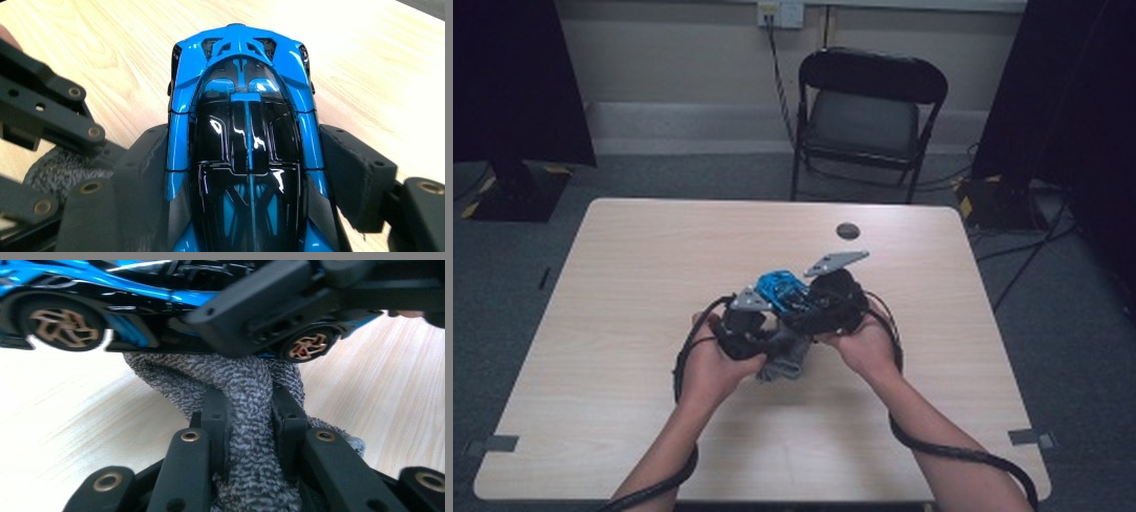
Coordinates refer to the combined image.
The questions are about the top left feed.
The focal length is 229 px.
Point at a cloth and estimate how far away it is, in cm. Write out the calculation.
Pixel: (58, 168)
Opposite edges: (58, 194), (79, 155)
Span in pixels = sqrt((79 - 58)^2 + (194 - 155)^2) = 44 px
True span ≈ 2.0 cm
Distance from the camera = focal length * true span / span in pixels = 229 * 2.0 / 44 = 10.4 cm
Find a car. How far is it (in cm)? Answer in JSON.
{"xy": [247, 146], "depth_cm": 7.8}
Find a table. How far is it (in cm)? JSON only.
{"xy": [378, 67], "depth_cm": 24.8}
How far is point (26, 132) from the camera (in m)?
0.101
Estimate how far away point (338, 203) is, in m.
0.080
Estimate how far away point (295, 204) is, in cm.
7.5
